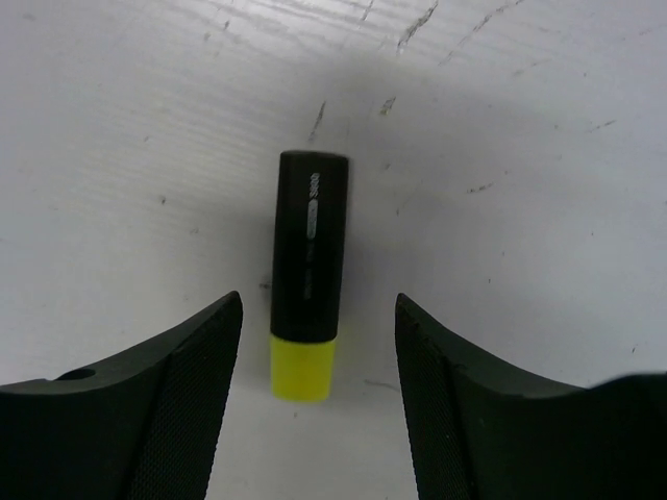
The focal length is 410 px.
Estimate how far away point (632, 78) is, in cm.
13.6
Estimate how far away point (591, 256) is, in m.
0.165
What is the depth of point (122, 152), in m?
0.147
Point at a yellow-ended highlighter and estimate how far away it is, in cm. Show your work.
Pixel: (309, 244)
Edges: (273, 274), (341, 278)
Apparent size = √((341 − 273)² + (278 − 274)²) = 68 px
Real size ≈ 2.6 cm
Depth = focal length × real size ÷ apparent size = 410 × 2.6 ÷ 68 = 15.7 cm
